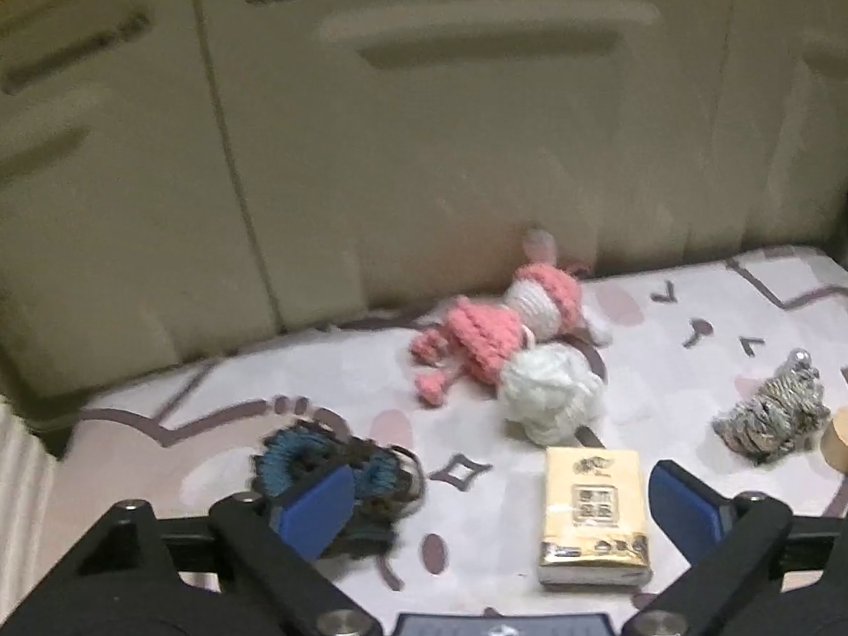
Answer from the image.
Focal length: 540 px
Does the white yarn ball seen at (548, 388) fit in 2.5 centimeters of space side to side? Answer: No.
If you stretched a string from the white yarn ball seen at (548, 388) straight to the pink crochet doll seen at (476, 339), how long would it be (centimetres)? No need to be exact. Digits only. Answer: 6
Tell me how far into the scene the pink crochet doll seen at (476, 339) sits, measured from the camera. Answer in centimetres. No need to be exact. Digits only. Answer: 34
